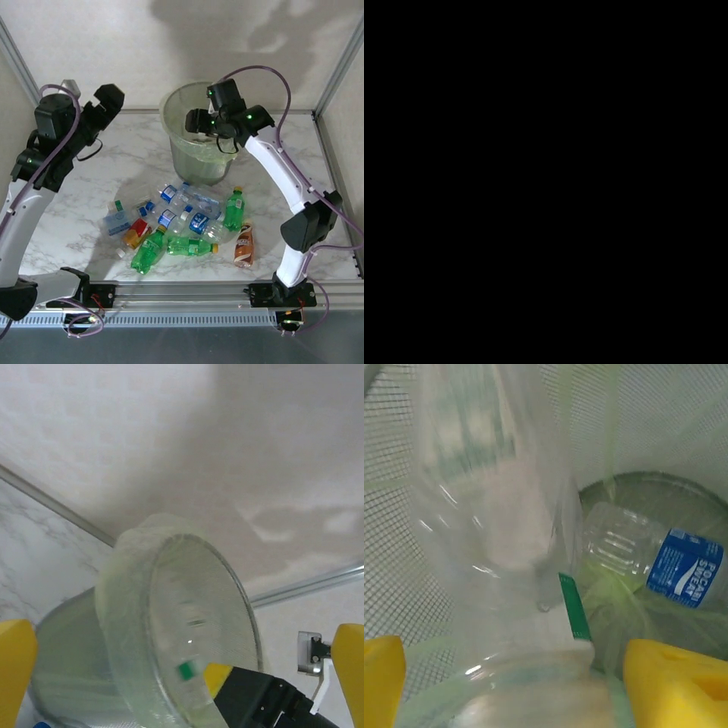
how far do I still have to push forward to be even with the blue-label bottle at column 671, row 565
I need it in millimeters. about 179mm
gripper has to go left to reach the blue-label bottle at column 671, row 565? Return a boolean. false
